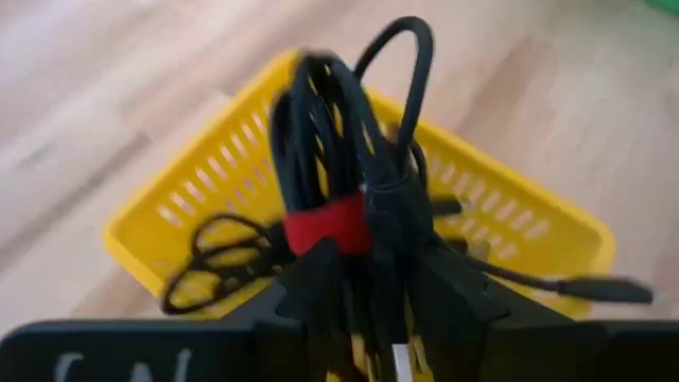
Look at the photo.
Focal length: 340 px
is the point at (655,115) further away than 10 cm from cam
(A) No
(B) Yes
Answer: B
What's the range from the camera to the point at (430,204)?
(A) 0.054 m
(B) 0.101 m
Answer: B
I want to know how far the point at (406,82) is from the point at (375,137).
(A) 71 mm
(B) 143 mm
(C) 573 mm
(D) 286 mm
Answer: B
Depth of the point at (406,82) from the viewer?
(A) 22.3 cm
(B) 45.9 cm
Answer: A
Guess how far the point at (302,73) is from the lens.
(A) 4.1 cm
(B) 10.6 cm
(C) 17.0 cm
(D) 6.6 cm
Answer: B
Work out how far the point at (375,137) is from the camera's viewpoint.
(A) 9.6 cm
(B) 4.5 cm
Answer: A
